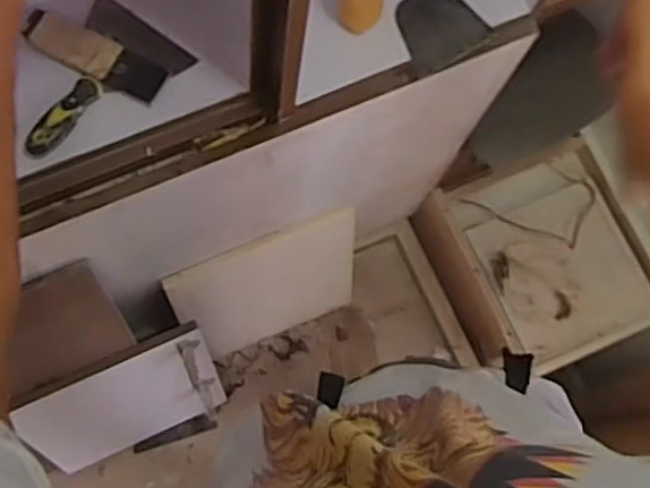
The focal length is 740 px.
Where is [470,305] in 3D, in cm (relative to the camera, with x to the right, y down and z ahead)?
(29.0, 12.4, 150.2)

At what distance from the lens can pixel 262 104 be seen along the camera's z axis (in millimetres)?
856

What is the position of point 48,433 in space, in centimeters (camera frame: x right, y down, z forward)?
(-54.1, 37.0, 138.8)

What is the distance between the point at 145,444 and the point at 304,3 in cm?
107.8

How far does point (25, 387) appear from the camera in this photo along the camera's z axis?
1116 mm

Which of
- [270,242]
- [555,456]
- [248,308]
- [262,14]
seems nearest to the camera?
[555,456]

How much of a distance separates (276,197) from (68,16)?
0.391 metres

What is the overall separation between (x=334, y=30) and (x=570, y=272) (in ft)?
2.729

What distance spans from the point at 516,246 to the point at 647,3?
3.776 ft

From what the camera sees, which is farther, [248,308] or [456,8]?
[248,308]

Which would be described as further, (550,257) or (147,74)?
(550,257)

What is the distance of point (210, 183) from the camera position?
3.171ft

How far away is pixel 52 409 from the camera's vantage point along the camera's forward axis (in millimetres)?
1393

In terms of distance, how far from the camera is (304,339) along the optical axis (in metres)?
1.558

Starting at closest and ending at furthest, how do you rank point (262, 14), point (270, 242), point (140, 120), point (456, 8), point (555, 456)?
1. point (555, 456)
2. point (262, 14)
3. point (140, 120)
4. point (456, 8)
5. point (270, 242)

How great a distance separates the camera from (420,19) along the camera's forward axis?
888mm

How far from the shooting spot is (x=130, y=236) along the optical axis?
0.997 meters

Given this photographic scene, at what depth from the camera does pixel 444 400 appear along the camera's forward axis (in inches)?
18.52

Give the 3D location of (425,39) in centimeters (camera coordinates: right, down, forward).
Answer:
(11.5, -23.8, 88.6)

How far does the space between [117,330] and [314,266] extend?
1.283 feet

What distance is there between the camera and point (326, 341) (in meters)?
1.572

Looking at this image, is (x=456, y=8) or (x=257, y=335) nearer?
(x=456, y=8)

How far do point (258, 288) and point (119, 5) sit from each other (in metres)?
0.593
